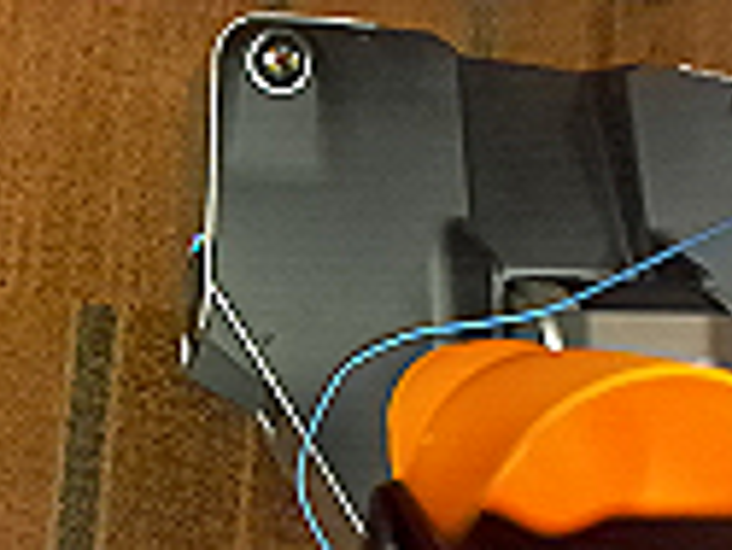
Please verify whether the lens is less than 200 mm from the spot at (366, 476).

No

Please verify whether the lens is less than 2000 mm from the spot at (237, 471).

Yes

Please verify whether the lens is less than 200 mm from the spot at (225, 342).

No

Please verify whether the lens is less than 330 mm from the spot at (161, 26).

No

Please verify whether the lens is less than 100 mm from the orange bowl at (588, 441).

No

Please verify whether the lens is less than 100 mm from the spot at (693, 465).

No

